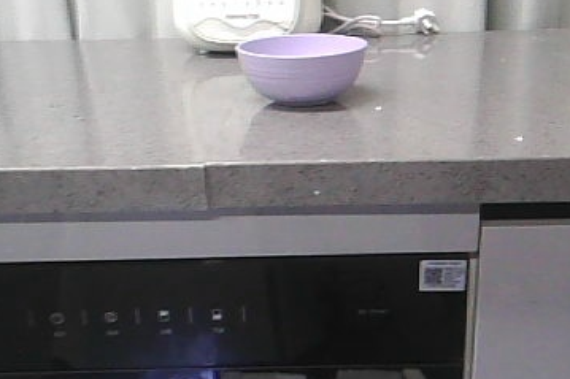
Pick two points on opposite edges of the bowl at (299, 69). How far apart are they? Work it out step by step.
Real size: about 11.7 cm
Edges: (242, 69), (359, 69)
Size in pixels = 359 - 242 = 117 px
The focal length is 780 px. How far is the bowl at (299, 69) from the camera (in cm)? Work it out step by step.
Distance = focal length * real size / size in pixels = 780 * 11.7 / 117 = 78.0 cm
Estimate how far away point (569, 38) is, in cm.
113.1
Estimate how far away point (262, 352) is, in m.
0.718
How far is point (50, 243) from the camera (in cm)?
67.5
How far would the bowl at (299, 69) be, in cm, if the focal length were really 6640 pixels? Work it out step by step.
Distance = focal length * real size / size in pixels = 6640 * 11.7 / 117 = 664.0 cm
